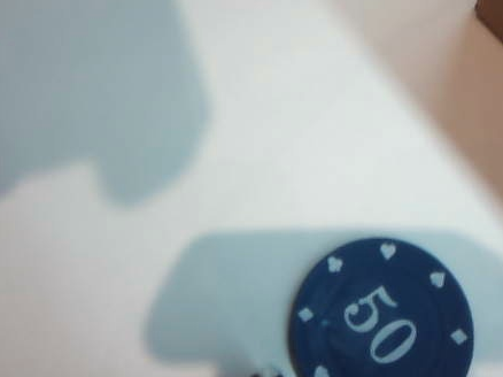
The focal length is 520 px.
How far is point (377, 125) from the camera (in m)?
0.129
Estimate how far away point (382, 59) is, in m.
0.135
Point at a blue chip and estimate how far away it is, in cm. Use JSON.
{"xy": [381, 321], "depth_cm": 11.2}
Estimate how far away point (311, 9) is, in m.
0.141
